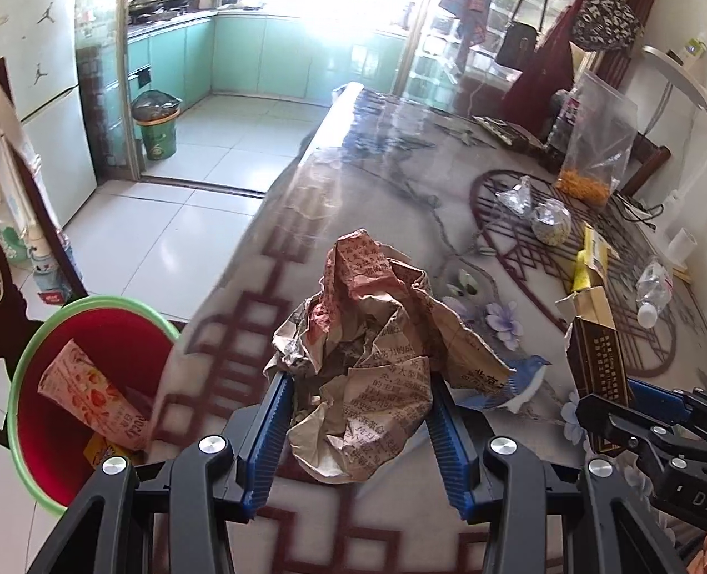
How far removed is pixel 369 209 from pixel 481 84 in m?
1.051

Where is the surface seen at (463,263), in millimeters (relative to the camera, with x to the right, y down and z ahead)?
(117, -25, 352)

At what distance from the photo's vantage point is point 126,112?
1226 millimetres

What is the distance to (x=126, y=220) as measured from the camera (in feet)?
4.310

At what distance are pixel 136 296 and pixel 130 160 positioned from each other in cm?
86.3

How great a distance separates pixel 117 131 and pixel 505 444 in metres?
1.954

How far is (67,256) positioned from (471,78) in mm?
1338

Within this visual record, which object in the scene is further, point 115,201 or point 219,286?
point 115,201

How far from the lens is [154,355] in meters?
0.344

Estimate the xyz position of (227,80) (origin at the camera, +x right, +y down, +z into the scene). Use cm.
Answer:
(-104.9, -172.3, 232.3)

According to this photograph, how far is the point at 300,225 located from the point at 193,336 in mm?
155

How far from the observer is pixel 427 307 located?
0.106m

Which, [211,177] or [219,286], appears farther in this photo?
[211,177]

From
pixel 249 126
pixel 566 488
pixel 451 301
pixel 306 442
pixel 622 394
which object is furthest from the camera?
pixel 249 126

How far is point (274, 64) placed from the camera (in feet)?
7.309

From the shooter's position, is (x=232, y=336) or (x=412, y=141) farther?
(x=412, y=141)

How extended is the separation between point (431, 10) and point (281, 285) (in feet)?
3.844

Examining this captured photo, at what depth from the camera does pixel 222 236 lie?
135.9 cm

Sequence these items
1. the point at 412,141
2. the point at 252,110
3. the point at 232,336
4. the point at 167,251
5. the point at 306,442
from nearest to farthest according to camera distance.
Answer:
the point at 306,442 < the point at 232,336 < the point at 412,141 < the point at 167,251 < the point at 252,110

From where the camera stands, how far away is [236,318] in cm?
25.5

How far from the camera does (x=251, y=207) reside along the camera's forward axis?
1511 millimetres

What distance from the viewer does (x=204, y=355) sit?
0.230 metres

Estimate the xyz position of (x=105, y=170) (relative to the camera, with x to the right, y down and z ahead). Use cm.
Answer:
(-137.2, -65.7, 144.5)
